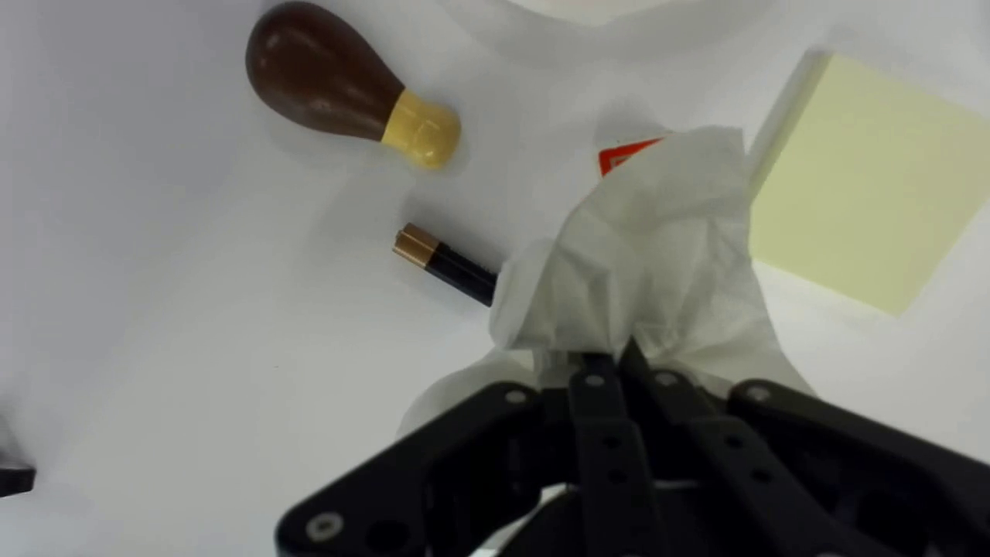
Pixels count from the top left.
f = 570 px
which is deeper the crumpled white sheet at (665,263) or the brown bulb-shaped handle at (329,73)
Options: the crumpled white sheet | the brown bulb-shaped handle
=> the brown bulb-shaped handle
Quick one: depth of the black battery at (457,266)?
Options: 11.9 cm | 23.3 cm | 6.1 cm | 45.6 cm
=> 23.3 cm
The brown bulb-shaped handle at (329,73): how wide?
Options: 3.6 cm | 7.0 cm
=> 3.6 cm
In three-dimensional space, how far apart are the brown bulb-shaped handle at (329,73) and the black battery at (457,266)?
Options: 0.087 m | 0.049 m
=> 0.087 m
